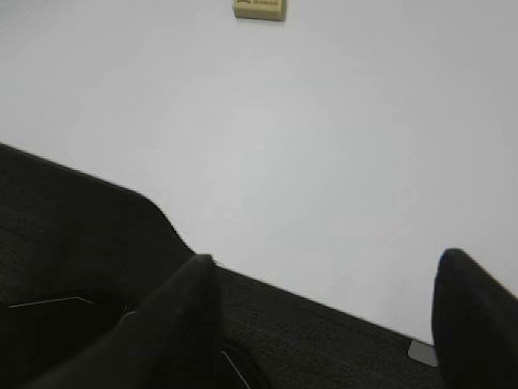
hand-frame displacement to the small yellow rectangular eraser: left 2 inches, up 2 inches and forward 10 inches
